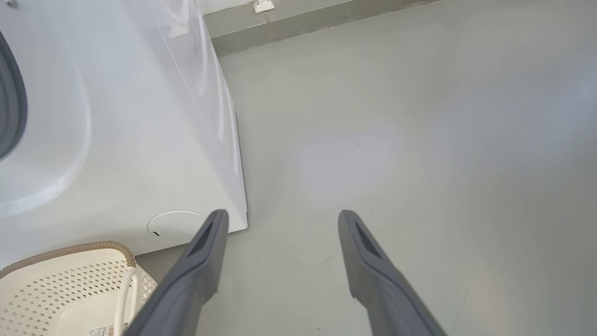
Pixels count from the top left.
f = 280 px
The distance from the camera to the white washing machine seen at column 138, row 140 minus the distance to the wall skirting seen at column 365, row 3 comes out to -67.0 cm.
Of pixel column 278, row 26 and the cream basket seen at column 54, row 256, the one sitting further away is pixel column 278, row 26.
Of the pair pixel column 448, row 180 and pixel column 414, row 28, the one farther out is pixel column 414, row 28.
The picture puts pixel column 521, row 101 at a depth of 62.2 cm.
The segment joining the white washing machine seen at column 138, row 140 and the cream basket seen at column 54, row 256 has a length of 26.1 cm.
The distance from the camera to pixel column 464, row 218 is 47.0 cm.
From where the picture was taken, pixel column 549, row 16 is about 81.6 cm away.
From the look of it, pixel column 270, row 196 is 55.3 cm from the camera.
